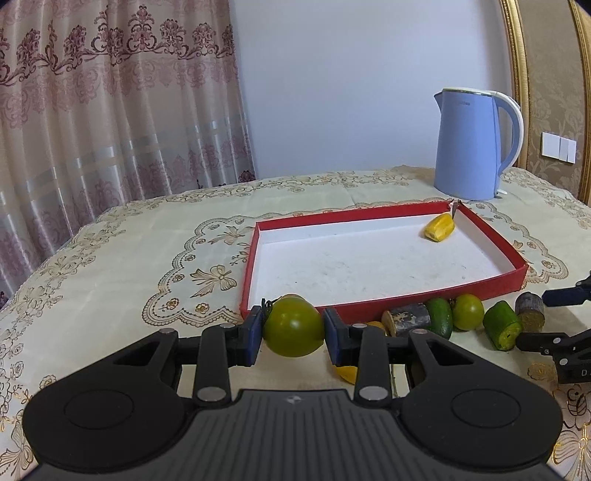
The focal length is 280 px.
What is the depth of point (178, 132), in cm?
100.4
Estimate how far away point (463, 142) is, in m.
0.450
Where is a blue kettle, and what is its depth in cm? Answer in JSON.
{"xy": [468, 166], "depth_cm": 46.3}
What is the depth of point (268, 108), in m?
1.256
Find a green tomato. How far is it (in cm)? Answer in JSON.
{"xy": [294, 328], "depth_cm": 12.6}
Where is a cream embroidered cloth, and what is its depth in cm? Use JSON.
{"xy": [157, 262], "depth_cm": 39.4}
